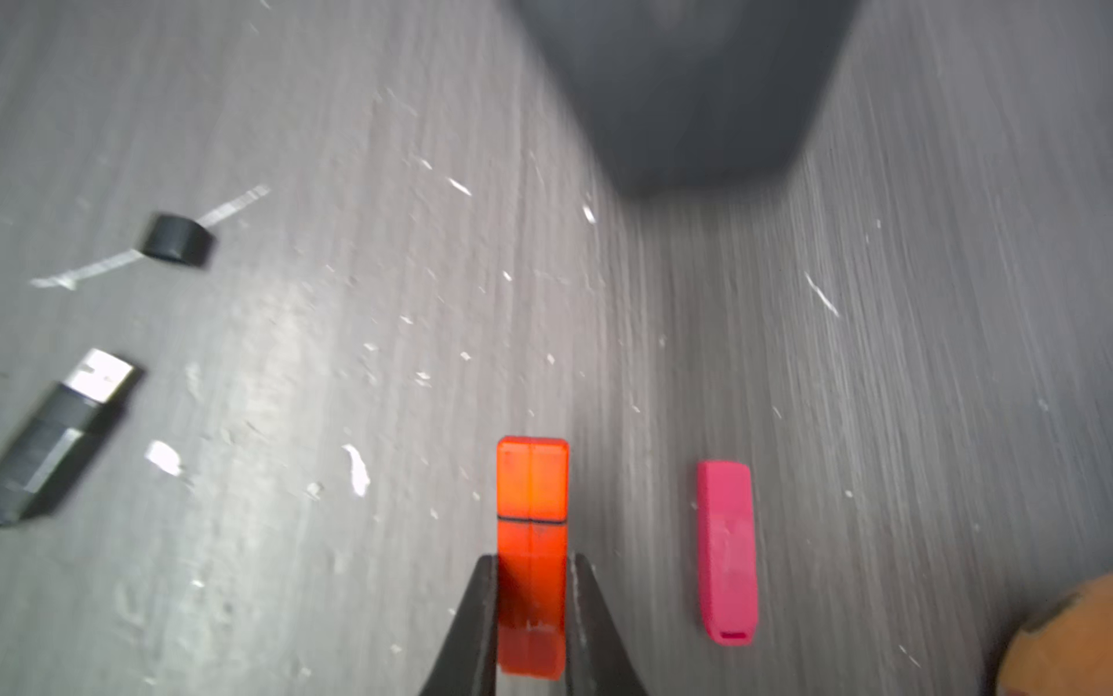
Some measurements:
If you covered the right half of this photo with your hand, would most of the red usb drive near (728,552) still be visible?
no

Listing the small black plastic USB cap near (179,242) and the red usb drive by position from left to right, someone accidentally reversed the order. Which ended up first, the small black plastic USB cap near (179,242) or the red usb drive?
the red usb drive

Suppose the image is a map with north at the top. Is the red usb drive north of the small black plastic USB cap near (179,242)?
no

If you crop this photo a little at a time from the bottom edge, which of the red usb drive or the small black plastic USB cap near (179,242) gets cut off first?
the red usb drive

